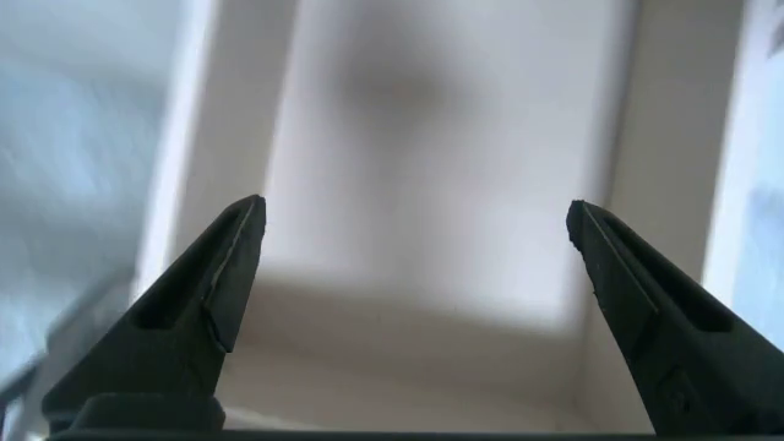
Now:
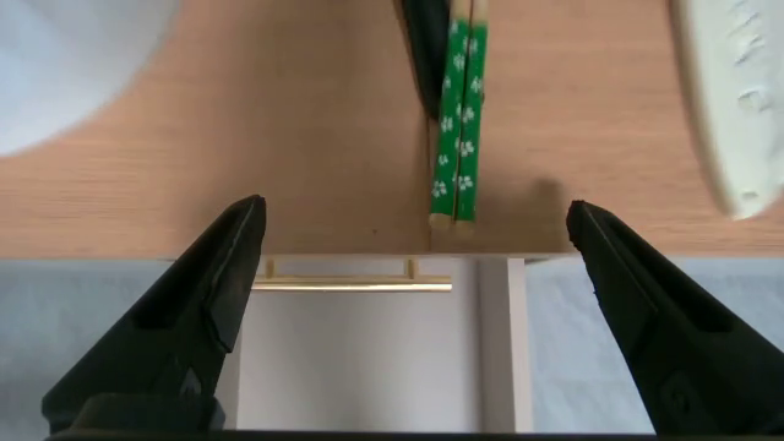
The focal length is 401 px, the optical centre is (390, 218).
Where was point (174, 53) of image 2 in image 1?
out of view
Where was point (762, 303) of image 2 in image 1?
out of view
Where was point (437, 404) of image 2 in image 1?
[521, 268]
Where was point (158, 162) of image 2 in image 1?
out of view
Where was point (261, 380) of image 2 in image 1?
[291, 195]
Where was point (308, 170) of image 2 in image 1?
out of view
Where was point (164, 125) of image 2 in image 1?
out of view
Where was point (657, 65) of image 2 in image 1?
out of view
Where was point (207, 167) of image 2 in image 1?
out of view
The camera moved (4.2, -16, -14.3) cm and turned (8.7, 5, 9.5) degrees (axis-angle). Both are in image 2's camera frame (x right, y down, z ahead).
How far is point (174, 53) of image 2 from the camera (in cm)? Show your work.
Same point in image 1: out of view, so can't triangulate
Depth by eye ≈ 17.1 cm
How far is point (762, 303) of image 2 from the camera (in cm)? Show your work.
Same point in image 1: out of view, so can't triangulate
Depth by eye ≈ 91.6 cm
